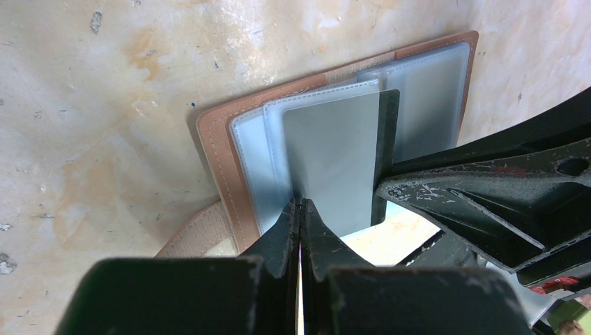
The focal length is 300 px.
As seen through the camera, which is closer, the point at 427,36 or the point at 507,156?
the point at 507,156

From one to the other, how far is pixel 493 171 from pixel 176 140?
133 mm

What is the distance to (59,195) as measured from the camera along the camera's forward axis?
101 mm

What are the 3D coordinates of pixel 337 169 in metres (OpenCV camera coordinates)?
(0.018, 0.001, 0.149)

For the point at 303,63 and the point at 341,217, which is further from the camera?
the point at 341,217

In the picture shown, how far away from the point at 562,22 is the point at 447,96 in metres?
0.143

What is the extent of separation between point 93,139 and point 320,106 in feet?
0.279

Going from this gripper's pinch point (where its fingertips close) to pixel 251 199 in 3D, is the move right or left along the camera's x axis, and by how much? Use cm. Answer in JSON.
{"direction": "left", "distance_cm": 2.2}

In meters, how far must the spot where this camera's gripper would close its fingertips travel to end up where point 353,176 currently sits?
0.031

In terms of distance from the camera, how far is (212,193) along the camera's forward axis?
130mm

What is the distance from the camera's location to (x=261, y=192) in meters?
0.135

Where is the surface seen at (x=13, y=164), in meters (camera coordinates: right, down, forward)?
(-0.088, -0.001, 0.091)

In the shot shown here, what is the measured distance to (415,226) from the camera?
9.20 inches

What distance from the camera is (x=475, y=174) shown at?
13.4cm

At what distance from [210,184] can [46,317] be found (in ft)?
0.262

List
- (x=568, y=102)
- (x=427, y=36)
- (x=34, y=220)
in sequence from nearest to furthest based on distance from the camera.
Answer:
(x=34, y=220) < (x=568, y=102) < (x=427, y=36)

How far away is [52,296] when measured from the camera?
0.372ft

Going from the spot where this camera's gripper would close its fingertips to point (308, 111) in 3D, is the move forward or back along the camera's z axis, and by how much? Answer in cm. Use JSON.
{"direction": "back", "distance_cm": 2.1}

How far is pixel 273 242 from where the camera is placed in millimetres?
90

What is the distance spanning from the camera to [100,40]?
0.090 m

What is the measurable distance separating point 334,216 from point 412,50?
96 mm

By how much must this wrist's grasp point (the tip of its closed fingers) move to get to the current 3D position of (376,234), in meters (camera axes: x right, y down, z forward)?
(0.053, 0.028, 0.061)

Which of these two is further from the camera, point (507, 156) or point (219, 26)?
point (507, 156)

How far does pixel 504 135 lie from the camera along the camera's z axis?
0.140 metres

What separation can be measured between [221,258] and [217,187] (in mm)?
96

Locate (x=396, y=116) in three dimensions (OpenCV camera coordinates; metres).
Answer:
(0.049, -0.026, 0.152)

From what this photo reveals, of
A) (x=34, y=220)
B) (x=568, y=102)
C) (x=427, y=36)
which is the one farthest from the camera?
(x=427, y=36)
